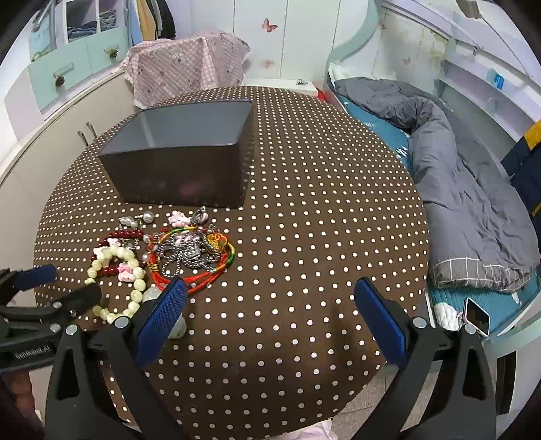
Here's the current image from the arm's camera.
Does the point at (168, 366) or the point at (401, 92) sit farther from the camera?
The point at (401, 92).
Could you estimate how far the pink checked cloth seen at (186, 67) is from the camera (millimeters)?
Roughly 775 mm.
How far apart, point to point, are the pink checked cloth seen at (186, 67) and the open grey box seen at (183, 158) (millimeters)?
Roughly 1021 mm.
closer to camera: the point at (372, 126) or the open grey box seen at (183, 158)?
The open grey box seen at (183, 158).
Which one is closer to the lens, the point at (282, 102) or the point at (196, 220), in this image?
The point at (196, 220).
